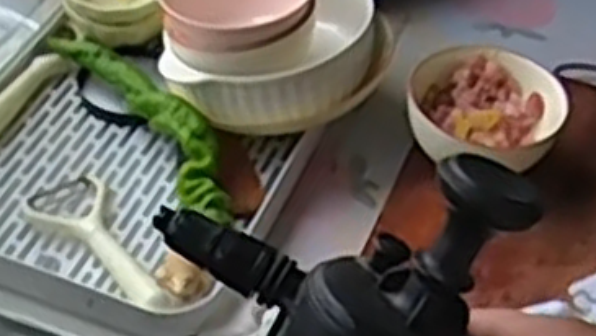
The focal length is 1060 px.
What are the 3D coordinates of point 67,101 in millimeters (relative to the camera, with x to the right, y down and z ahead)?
(-184, -53, 844)

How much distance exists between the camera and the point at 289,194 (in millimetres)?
806

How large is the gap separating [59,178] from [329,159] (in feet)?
0.693

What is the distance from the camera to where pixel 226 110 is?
0.782 meters

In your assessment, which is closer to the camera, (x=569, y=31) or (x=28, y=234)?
(x=28, y=234)

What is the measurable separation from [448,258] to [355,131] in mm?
489

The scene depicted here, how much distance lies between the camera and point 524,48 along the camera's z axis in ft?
3.195

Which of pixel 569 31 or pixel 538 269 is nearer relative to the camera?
pixel 538 269

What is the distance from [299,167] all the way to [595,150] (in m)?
0.226

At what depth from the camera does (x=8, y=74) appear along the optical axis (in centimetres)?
85.2

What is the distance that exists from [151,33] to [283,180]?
170 mm

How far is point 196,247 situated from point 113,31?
1.565ft

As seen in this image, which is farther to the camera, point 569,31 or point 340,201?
point 569,31

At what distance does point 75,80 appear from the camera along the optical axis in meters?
0.861

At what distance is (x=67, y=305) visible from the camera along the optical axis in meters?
0.711

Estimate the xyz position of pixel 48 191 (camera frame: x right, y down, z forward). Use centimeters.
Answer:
(-18.2, 1.7, 76.8)

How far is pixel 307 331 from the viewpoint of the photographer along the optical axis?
0.400m

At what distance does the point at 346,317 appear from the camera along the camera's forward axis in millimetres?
391

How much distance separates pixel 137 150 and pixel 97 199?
65 mm

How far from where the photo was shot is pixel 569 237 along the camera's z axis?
0.764 meters

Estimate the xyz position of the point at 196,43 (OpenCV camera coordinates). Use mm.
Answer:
(-72, -89, 761)
